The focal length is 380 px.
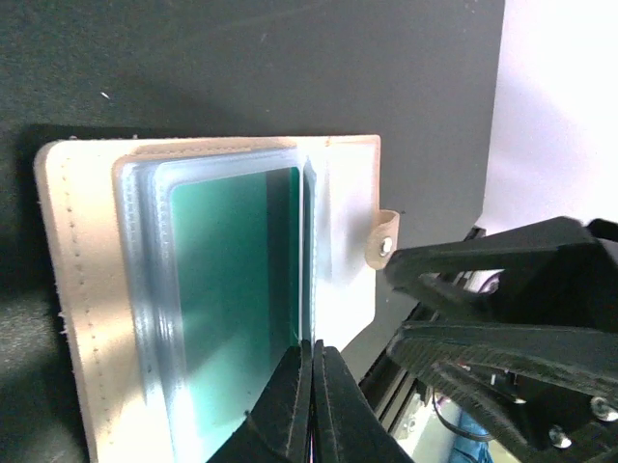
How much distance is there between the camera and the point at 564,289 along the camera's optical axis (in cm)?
15.8

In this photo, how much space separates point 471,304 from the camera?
17.0cm

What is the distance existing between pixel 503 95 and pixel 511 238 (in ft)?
1.822

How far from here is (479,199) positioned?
56.9cm

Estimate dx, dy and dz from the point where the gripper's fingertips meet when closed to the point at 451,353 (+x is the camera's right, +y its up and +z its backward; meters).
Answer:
(0.046, -0.006, -0.029)

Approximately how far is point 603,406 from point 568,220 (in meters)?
0.073

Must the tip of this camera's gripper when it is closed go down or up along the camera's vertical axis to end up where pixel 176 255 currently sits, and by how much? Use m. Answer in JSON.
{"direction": "up", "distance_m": 0.028}

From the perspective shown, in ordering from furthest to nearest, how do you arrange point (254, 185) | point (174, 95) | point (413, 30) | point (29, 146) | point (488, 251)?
point (413, 30)
point (488, 251)
point (254, 185)
point (174, 95)
point (29, 146)

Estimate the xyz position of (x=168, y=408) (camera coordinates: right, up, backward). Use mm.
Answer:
(-37, -46, -99)

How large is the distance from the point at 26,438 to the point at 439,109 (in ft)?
1.034

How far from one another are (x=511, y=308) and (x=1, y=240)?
0.179m

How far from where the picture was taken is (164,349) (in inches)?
3.76

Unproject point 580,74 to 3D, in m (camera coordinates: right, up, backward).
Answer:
(0.399, 0.236, -0.551)

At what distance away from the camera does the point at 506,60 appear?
1.924 ft

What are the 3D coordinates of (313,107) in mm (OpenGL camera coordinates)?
(1, 50, -147)

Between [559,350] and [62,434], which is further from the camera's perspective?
[559,350]

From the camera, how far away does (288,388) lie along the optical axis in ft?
0.227

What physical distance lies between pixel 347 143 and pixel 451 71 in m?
0.214

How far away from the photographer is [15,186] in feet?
0.221

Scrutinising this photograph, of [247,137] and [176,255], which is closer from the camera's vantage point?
[176,255]

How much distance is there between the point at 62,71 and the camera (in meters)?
0.071

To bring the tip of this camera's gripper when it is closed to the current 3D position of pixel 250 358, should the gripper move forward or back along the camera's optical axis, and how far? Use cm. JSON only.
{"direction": "forward", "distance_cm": 2.9}

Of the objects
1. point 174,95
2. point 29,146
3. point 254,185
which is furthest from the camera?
point 254,185

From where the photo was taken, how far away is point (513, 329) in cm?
11.9

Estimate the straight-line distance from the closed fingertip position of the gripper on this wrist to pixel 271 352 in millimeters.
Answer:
41

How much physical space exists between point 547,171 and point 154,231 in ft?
2.232

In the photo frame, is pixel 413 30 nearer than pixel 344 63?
No
